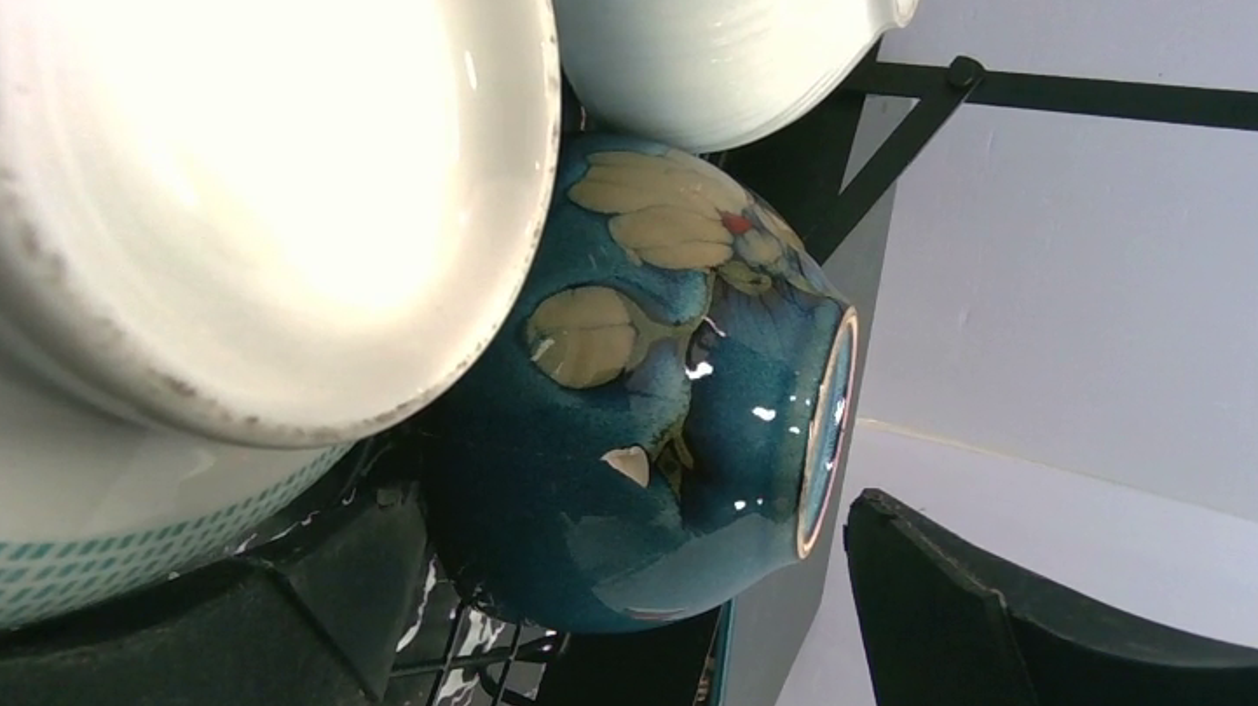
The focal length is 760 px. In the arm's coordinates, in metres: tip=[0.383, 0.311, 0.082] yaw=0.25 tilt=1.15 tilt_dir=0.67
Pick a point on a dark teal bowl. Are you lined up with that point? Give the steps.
Dark teal bowl: pixel (634, 431)
Going straight down, the gripper lands at: (629, 501)
Gap right in the picture ≈ -0.010 m
Gap up in the picture ≈ 0.022 m
Picture right, in the arm's axes = (cos(yaw), sin(yaw)) = (cos(0.25), sin(0.25)) = (0.969, 0.247)
Picture up, in the arm's axes = (-sin(yaw), cos(yaw)) = (-0.247, 0.969)
Move = gap right × picture right + gap up × picture up = -0.010 × (0.969, 0.247) + 0.022 × (-0.247, 0.969) = (-0.015, 0.019) m
Goal = tip + move = (0.383, 0.311) + (-0.015, 0.019) = (0.368, 0.330) m
Length of the move = √((-0.015)² + 0.019²) = 0.024 m
Lined up (within 0.02 m)? 0.024 ≥ 0.02, so no
